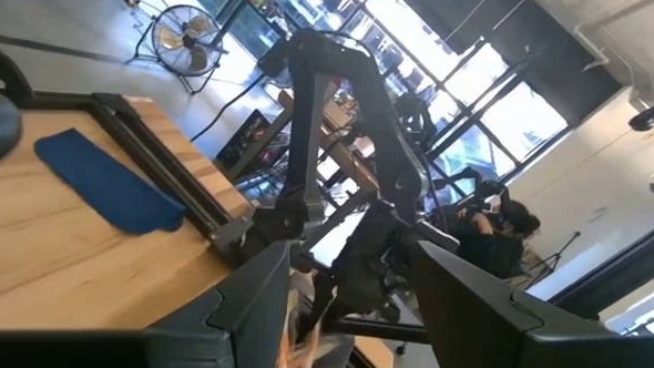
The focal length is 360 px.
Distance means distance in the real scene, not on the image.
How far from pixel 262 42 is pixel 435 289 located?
14.019ft

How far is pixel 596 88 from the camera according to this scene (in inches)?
143.48

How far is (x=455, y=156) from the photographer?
4.002m

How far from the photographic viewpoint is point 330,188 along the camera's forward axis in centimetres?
311.8

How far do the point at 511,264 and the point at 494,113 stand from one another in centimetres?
238.2

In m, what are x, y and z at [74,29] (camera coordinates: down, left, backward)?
(-1.062, 1.733, -2.442)

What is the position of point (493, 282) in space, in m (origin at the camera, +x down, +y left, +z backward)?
(0.021, -0.036, -0.078)

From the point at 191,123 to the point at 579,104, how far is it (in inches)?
148.55

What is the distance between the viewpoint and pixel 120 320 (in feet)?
1.272

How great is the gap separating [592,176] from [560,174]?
0.981 feet

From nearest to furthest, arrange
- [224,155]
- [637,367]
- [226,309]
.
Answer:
1. [637,367]
2. [226,309]
3. [224,155]

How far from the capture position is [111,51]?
2.589 metres

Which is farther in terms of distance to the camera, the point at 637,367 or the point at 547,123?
the point at 547,123

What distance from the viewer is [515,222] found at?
2.128m

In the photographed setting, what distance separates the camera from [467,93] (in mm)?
3877

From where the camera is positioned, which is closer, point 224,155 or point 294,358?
point 294,358

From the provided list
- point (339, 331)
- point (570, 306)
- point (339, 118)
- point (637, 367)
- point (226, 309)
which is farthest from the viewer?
point (339, 118)

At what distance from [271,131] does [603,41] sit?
3601mm

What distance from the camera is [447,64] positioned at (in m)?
3.868

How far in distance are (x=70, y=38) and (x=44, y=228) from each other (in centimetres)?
256.7

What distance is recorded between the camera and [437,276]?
88 mm

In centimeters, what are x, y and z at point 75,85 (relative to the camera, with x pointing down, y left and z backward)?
(-55.6, 142.5, -201.4)
